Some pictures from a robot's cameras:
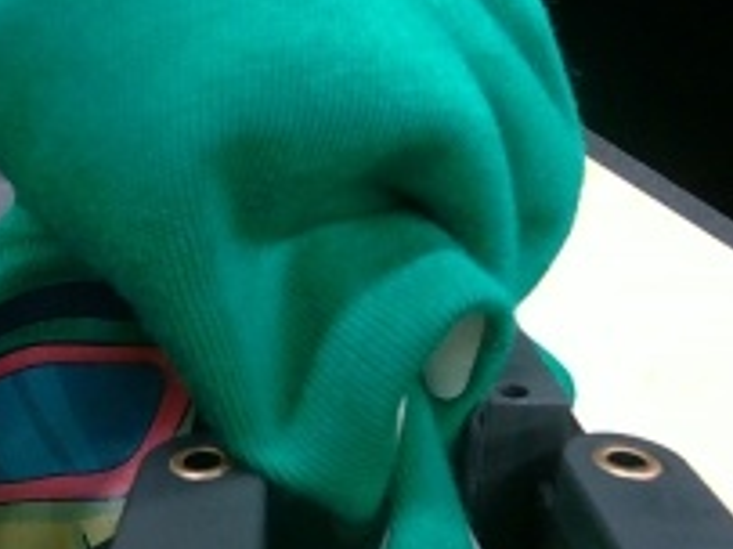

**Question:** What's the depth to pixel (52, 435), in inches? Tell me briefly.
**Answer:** The distance from the camera to pixel (52, 435) is 3.5 inches.

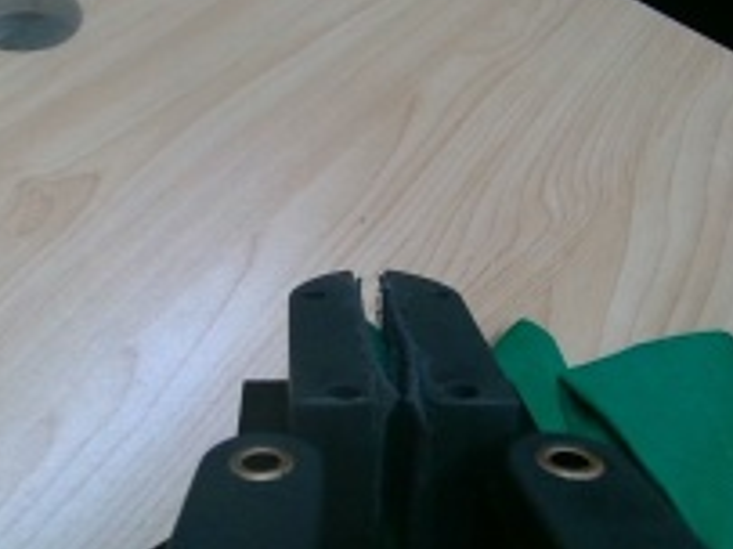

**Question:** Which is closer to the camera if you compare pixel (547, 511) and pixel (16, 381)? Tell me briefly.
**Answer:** Of pixel (547, 511) and pixel (16, 381), nearest the camera position is pixel (547, 511).

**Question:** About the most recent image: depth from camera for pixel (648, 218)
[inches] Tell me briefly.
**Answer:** Pixel (648, 218) appears at a camera distance of 13.3 inches.

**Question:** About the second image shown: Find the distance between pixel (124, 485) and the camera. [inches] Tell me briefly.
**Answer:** Pixel (124, 485) sits 8.6 inches from the camera.

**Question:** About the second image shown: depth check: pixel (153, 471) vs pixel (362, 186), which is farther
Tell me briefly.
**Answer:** Between pixel (362, 186) and pixel (153, 471), the one that lies farther from the camera is pixel (362, 186).

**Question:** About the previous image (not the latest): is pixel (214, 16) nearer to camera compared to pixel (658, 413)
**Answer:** yep

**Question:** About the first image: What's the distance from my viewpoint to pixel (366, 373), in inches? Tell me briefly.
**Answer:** The z-distance from the camera to pixel (366, 373) is 3.0 inches.

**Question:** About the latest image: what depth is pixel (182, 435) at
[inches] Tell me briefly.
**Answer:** Seen from the camera, pixel (182, 435) lies at a depth of 9.1 inches.

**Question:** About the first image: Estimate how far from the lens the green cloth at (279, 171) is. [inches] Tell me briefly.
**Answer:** The camera is separated from the green cloth at (279, 171) by 2.9 inches.

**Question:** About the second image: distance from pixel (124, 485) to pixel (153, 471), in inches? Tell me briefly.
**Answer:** Taking depth into account, pixel (124, 485) and pixel (153, 471) are 0.4 inches apart.

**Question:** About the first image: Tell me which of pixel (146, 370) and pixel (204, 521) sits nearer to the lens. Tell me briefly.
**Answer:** Out of pixel (146, 370) and pixel (204, 521), closest to the camera is pixel (204, 521).

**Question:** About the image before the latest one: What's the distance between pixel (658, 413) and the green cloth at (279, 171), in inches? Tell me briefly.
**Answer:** Pixel (658, 413) and the green cloth at (279, 171) sit about 18.2 inches from each other.

